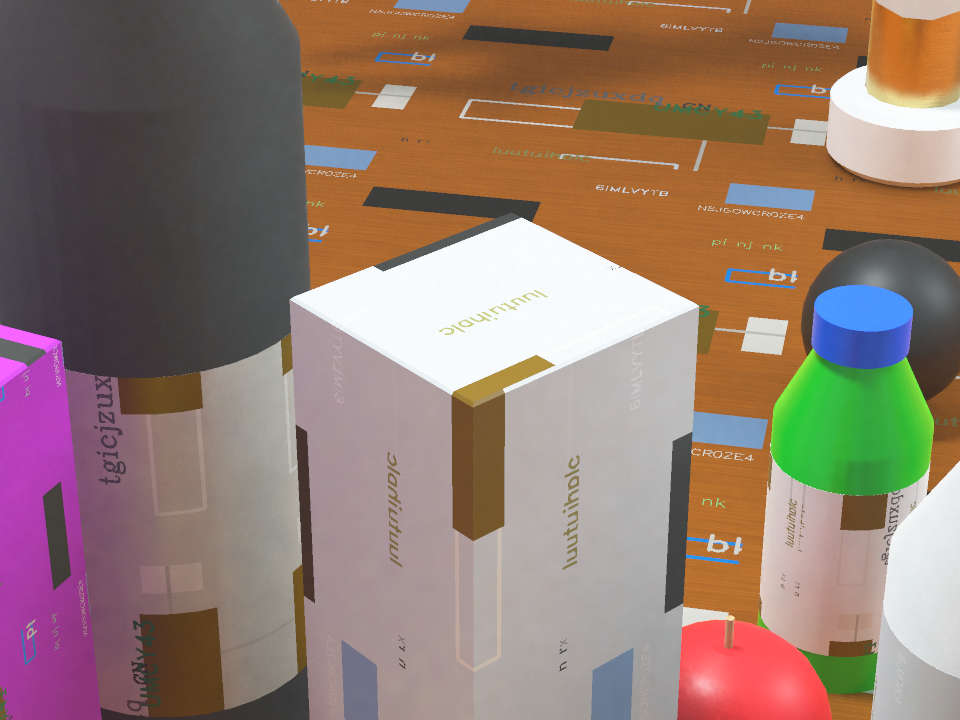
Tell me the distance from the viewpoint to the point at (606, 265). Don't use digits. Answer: fifty-eight centimetres
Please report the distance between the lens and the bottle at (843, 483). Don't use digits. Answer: seventy centimetres
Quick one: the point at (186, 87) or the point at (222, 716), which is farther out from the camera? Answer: the point at (222, 716)
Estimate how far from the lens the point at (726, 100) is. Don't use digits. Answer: one hundred sixteen centimetres
